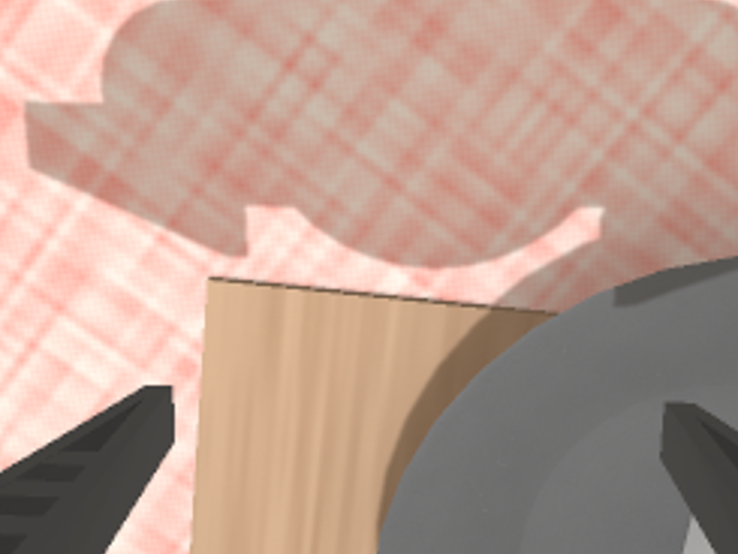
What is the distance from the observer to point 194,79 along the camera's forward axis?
0.529ft

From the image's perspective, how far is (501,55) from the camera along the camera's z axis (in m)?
0.157

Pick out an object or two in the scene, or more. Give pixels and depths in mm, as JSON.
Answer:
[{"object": "plate", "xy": [594, 528], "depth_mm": 188}]

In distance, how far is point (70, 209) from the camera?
0.566ft

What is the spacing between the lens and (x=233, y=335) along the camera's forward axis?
17.9 centimetres

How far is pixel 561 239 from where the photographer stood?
17.1 cm

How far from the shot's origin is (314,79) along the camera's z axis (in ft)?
0.525

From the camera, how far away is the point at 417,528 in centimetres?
17.4

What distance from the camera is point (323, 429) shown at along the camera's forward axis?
0.611 feet
